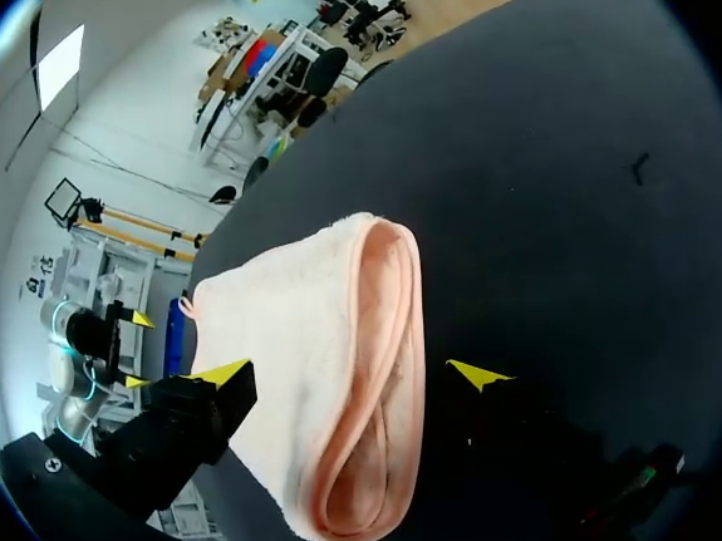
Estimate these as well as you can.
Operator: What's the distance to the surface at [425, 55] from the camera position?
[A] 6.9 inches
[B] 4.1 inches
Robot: [A]
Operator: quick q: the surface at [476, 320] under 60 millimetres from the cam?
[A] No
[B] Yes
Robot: [A]
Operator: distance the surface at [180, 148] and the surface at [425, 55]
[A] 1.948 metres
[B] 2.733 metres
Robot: [B]
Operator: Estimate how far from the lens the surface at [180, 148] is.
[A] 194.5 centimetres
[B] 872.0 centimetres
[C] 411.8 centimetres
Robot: [A]
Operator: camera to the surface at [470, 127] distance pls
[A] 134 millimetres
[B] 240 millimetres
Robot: [A]
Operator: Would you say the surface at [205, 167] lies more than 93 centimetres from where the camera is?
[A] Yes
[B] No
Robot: [A]
